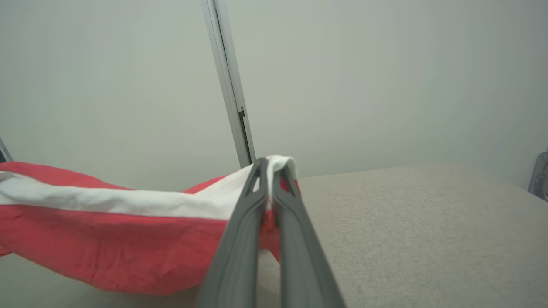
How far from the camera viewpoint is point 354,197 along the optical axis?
0.378 m

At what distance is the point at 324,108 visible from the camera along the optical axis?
0.687 metres

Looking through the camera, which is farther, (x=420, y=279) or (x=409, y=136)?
(x=409, y=136)

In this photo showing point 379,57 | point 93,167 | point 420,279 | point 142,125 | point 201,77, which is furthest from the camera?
point 93,167

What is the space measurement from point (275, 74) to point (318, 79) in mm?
135

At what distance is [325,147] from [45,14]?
101.4 centimetres

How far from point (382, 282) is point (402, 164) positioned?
60.7cm

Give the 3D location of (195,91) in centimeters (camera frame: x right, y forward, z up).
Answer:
(-25.9, 69.6, 20.7)

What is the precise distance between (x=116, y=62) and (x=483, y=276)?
96.9 cm

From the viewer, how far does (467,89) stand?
62.3cm

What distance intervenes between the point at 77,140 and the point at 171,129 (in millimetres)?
402

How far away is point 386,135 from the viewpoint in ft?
2.299

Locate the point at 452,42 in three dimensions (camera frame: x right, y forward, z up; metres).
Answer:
(0.502, 0.582, 0.316)

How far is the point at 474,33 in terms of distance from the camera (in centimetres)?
56.7

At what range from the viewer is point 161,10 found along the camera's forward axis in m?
0.612

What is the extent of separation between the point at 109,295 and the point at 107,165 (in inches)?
29.08

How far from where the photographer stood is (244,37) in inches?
24.75

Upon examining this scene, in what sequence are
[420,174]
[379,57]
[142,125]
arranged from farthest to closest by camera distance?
[142,125] > [379,57] > [420,174]

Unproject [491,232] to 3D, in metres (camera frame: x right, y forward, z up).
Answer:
(0.280, 0.263, -0.102)

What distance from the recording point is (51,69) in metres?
0.696

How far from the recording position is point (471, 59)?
0.592m

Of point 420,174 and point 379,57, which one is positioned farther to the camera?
point 379,57

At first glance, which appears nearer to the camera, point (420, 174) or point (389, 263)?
point (389, 263)
